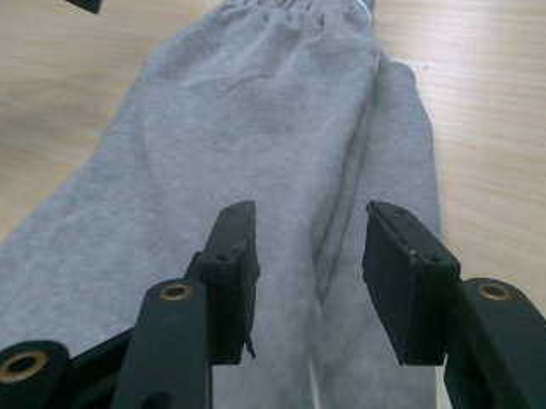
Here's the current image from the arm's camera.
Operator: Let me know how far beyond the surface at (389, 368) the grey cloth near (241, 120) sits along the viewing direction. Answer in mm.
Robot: 98
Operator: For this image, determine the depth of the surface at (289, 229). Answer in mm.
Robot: 186
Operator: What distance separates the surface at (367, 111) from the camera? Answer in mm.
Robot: 235
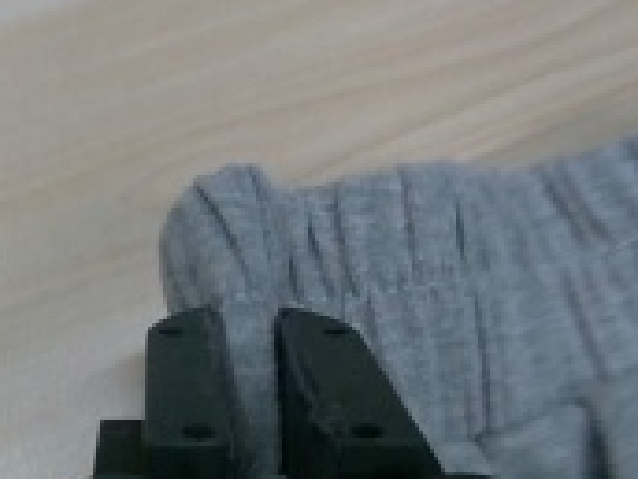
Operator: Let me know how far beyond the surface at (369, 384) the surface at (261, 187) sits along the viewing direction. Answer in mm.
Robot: 54
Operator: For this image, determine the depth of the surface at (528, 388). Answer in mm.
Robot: 140
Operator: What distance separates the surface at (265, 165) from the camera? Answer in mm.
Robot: 167
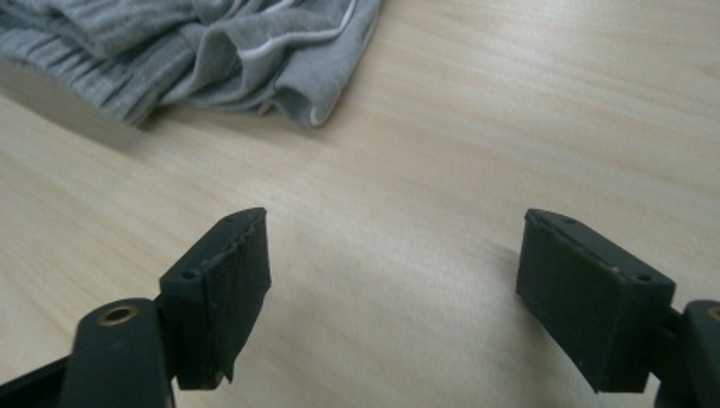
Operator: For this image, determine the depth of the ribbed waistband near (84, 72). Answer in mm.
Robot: 154
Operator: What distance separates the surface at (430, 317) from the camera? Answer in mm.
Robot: 113
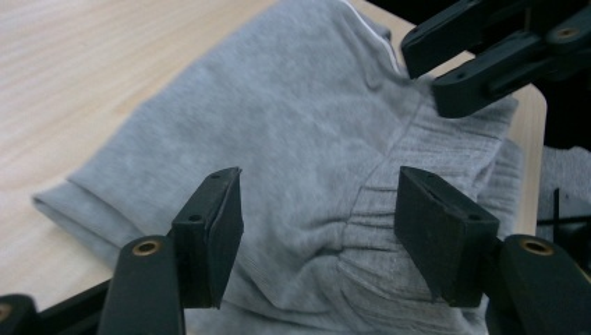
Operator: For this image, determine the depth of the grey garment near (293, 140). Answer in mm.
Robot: 173
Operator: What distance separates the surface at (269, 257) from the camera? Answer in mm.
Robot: 127
